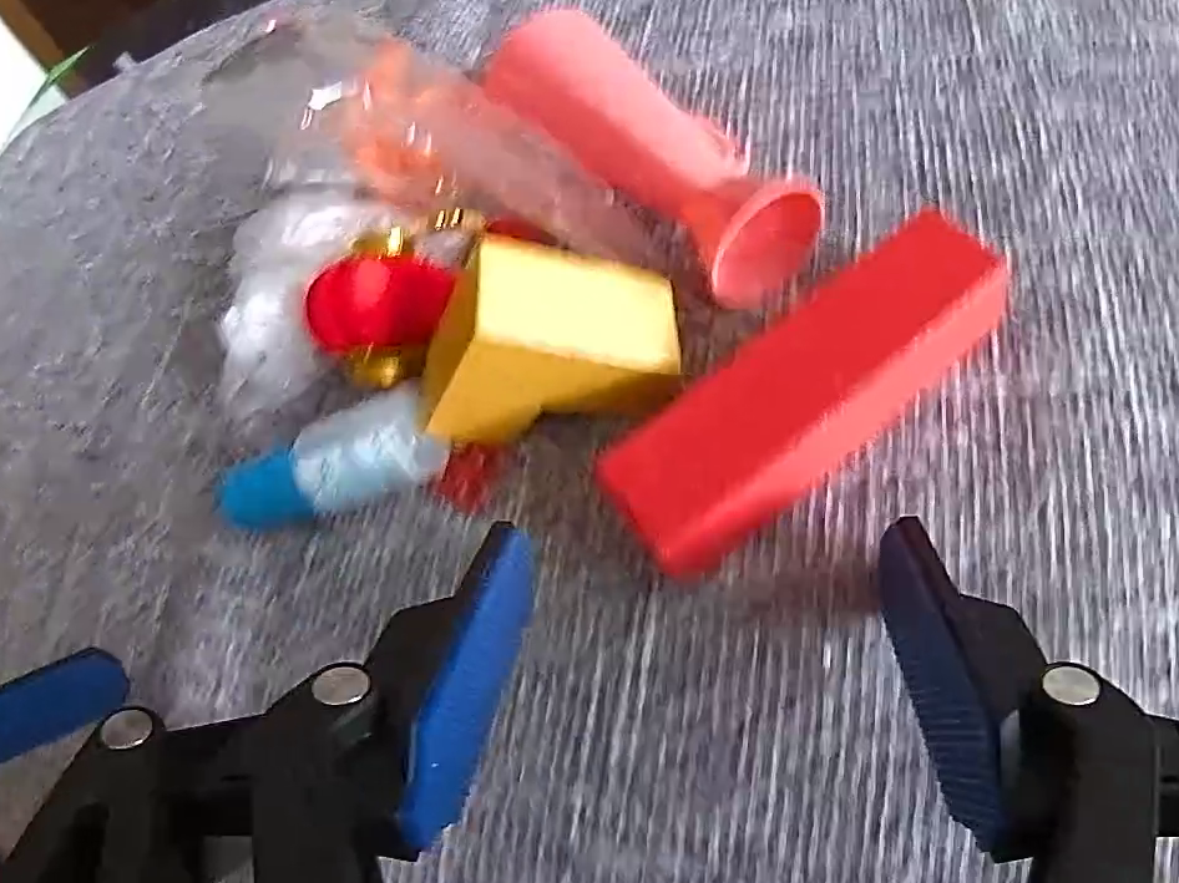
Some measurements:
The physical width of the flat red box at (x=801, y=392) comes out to 2.7 centimetres.
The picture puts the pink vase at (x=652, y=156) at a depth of 15.5 centimetres.
